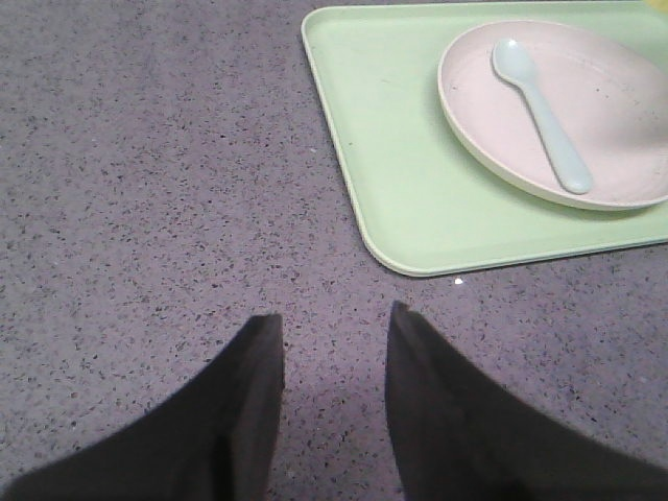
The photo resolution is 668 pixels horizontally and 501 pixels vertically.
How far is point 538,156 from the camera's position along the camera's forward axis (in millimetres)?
373

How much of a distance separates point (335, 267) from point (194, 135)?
0.141 m

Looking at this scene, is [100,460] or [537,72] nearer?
[100,460]

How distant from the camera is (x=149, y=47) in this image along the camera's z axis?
40.6 centimetres

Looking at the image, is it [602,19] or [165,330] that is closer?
[165,330]

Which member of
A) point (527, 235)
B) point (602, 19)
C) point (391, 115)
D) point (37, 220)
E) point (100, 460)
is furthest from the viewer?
point (602, 19)

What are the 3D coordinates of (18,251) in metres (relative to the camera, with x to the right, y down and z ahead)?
(-0.179, 0.013, 0.291)

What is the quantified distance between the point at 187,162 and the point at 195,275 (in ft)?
0.287

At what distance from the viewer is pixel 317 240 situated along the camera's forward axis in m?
0.318

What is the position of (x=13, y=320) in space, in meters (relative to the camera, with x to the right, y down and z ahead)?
(-0.167, 0.049, 0.268)

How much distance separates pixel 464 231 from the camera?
0.333m

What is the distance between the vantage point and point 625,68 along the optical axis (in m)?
0.421

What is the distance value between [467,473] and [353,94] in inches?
14.07

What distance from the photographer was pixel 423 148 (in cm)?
37.3

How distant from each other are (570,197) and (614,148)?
9.9 cm

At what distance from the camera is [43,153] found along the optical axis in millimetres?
333

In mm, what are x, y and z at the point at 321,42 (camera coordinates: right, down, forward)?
(-11, -156, 432)

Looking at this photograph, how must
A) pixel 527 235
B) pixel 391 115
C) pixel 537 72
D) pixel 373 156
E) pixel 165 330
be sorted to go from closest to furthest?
pixel 165 330 < pixel 527 235 < pixel 373 156 < pixel 391 115 < pixel 537 72

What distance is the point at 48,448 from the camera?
23.6 cm

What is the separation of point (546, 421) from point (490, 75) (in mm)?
392

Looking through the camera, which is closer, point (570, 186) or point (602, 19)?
point (570, 186)

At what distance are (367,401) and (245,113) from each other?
0.728 ft

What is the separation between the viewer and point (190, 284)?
0.292m
